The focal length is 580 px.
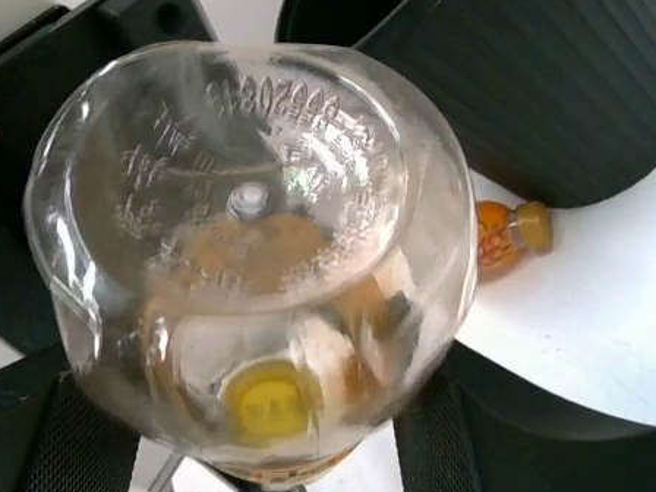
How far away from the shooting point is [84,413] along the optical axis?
0.095 metres

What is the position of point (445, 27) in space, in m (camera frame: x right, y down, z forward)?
(0.068, -0.127, 0.335)

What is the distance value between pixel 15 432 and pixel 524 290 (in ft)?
1.622

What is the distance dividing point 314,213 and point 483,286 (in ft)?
1.600

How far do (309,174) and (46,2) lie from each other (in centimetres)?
9.9

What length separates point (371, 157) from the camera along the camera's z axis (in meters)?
0.093

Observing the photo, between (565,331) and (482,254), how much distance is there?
0.093 metres

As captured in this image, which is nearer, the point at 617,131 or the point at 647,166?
the point at 617,131

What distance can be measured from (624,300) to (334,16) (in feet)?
1.085

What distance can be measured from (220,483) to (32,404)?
746 millimetres

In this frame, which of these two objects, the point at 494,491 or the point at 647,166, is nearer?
the point at 494,491

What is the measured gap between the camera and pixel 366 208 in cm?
9.0

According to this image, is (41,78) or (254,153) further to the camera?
(41,78)

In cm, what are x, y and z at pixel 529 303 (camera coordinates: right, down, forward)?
(17.4, 5.0, 50.7)

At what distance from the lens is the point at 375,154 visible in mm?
93

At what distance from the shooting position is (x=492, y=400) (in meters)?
0.081

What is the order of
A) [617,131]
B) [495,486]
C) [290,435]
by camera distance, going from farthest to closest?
1. [617,131]
2. [290,435]
3. [495,486]

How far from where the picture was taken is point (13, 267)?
0.133 meters

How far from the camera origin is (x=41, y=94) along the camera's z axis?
13.8 cm

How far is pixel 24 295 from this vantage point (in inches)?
5.34

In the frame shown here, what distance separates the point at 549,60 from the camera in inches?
14.74

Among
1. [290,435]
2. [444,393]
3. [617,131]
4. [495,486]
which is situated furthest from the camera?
[617,131]

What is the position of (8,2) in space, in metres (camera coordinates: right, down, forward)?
(-0.080, -0.061, 0.137)
